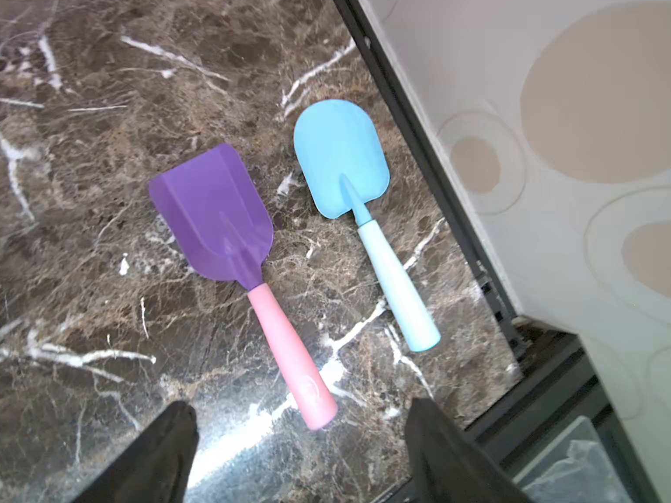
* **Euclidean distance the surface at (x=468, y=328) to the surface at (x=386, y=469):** 13.4 cm
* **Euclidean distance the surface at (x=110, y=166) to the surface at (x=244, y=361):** 17.2 cm
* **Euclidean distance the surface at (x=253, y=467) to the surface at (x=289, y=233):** 17.2 cm
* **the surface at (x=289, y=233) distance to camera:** 24.1 cm
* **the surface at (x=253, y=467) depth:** 22.1 cm
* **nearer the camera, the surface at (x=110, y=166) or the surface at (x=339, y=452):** The surface at (x=110, y=166)
